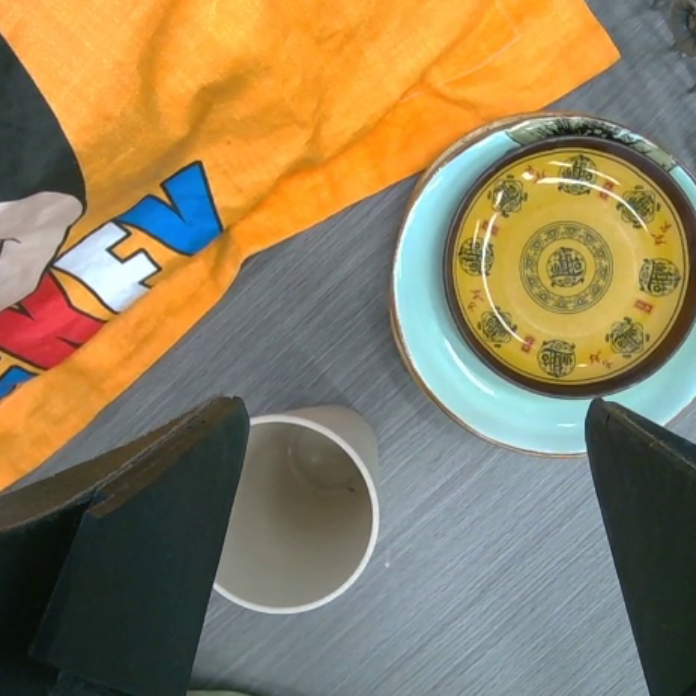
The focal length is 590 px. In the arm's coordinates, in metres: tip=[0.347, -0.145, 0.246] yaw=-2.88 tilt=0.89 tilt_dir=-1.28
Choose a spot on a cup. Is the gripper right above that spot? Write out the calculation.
Cup: at (304, 519)
Spot straight below the gripper: (432, 373)
Error right in the picture: about -0.072 m
Error up in the picture: about -0.082 m
Picture right, in the arm's axes = (cos(yaw), sin(yaw)) = (cos(-2.88), sin(-2.88)) = (-0.966, -0.259)
Picture up, in the arm's axes = (-sin(yaw), cos(yaw)) = (0.259, -0.966)
Move = error right * picture right + error up * picture up = -0.072 * (-0.966, -0.259) + (-0.082) * (0.259, -0.966) = (0.048, 0.098) m
Goal = tip + move = (0.347, -0.145) + (0.048, 0.098) = (0.395, -0.047) m
Length of the move = sqrt(0.048^2 + 0.098^2) = 0.109 m
Lined up (within 0.02 m)? 0.109 >= 0.02, so no
